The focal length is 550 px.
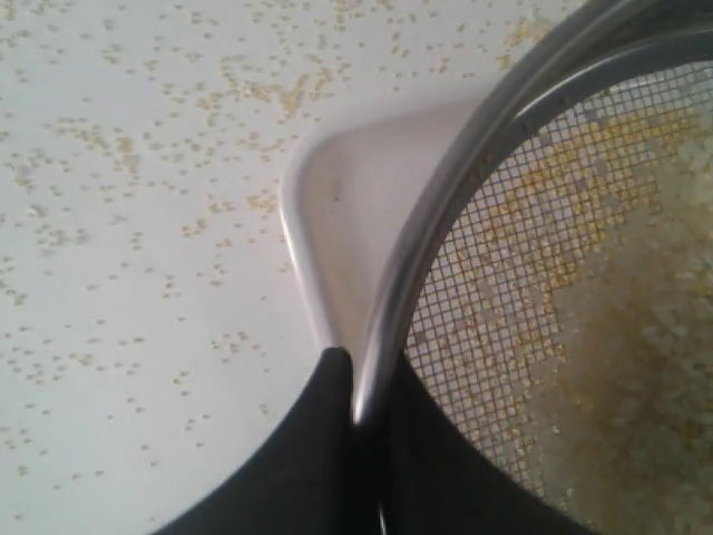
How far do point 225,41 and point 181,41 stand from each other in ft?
0.050

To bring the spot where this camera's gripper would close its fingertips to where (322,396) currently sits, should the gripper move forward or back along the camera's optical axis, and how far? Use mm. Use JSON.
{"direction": "back", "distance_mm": 26}

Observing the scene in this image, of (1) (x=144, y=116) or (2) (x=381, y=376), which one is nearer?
(2) (x=381, y=376)

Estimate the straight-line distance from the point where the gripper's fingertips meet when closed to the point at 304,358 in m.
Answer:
0.084

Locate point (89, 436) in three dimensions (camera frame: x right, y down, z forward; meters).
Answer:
(-0.090, 0.066, 0.189)

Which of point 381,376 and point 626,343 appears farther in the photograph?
point 626,343

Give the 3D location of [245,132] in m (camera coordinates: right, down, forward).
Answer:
(-0.039, -0.040, 0.196)

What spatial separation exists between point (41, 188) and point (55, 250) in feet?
0.069

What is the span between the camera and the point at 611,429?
0.195 meters

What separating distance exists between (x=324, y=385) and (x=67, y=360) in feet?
0.425

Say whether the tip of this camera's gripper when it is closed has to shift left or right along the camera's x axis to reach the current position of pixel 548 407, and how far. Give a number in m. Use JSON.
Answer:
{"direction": "right", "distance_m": 0.066}

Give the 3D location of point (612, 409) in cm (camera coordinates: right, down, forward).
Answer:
(9.1, 5.9, 19.6)

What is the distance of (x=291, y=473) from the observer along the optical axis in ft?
0.237

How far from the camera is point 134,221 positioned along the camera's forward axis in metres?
0.191

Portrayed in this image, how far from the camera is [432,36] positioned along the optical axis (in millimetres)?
203

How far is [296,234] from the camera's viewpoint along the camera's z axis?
0.192m

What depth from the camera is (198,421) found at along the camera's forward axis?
0.194m

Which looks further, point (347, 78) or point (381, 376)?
point (347, 78)

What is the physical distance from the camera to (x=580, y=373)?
0.643 feet

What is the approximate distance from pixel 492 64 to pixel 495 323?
9.6 cm

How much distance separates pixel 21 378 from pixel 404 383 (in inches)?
5.91

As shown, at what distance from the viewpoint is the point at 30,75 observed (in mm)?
185

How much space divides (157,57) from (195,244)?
6.6cm

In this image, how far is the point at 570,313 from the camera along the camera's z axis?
197 millimetres

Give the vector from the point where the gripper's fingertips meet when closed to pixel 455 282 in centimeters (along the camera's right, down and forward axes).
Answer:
(3.4, -1.8, 7.6)
